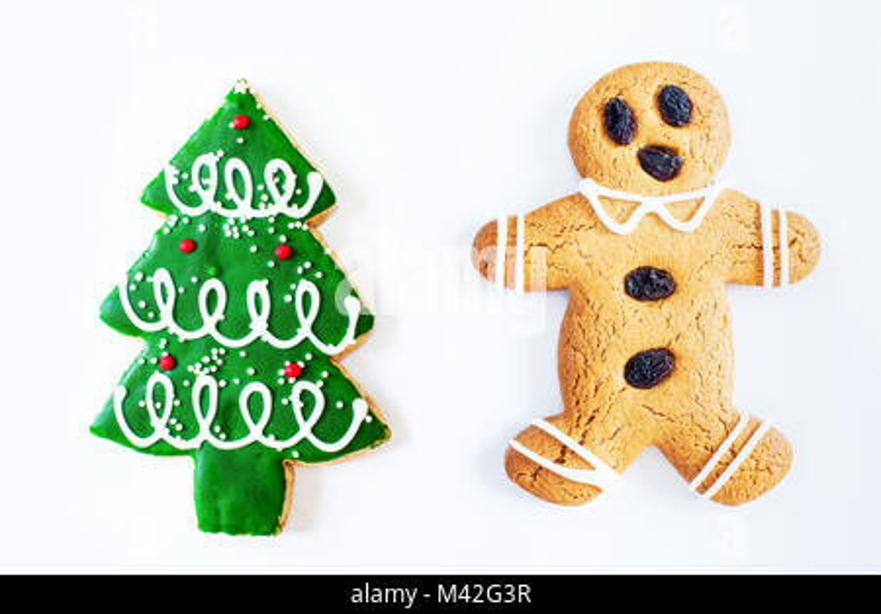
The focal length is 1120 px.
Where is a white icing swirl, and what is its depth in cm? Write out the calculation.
Position in the image: (210, 415)
Opposite edges: (114, 411), (363, 421)
Size in pixels = √((363 − 114)² + (421 − 411)²) = 249 px
Actual size ≈ 6.8 cm
Depth = focal length × actual size / size in pixels = 1120 × 6.8 / 249 = 30.6 cm
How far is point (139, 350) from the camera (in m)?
0.317
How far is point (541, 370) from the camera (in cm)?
31.0
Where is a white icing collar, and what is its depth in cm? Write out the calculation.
Position in the image: (650, 206)
Opposite edges: (588, 200), (711, 208)
Size in pixels = √((711 − 588)² + (208 − 200)²) = 123 px
Actual size ≈ 3.3 cm
Depth = focal length × actual size / size in pixels = 1120 × 3.3 / 123 = 30.0 cm
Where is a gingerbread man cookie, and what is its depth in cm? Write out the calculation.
Position in the image: (647, 294)
Opposite edges: (619, 478), (650, 63)
Size in pixels = √((650 − 619)² + (478 − 63)²) = 416 px
Actual size ≈ 11.1 cm
Depth = focal length × actual size / size in pixels = 1120 × 11.1 / 416 = 29.9 cm
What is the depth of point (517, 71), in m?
0.316
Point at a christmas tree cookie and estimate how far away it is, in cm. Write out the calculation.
Position in the image: (241, 323)
Opposite edges: (233, 88), (245, 530)
Size in pixels = √((245 − 233)² + (530 − 88)²) = 442 px
Actual size ≈ 12.2 cm
Depth = focal length × actual size / size in pixels = 1120 × 12.2 / 442 = 30.9 cm
